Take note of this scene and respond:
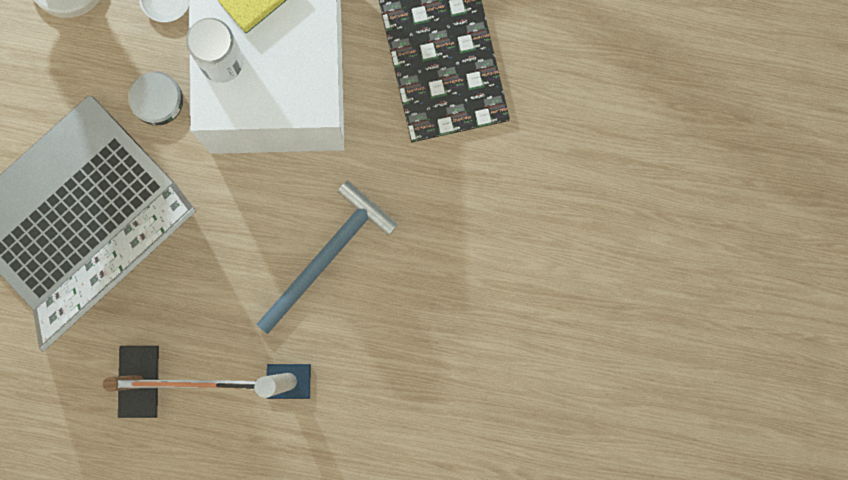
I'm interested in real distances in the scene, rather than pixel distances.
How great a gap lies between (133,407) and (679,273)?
2.991ft

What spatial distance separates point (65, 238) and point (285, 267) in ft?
1.17

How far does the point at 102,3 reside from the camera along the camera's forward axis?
1.99 meters

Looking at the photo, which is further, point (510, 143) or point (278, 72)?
point (510, 143)

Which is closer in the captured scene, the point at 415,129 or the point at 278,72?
the point at 278,72

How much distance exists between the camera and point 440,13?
199.0cm

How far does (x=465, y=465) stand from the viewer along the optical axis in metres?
1.94

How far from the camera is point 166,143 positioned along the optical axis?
197.3 cm

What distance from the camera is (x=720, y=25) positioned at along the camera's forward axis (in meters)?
2.02

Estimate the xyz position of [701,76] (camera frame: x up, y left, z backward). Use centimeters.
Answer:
(27.4, -46.5, -200.9)

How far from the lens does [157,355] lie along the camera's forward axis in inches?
75.82

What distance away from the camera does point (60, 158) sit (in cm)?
195.3

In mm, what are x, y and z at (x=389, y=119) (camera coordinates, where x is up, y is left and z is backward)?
(200, 57, -1987)

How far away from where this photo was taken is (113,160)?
76.94 inches

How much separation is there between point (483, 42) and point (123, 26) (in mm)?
598

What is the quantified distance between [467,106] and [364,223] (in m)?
0.26
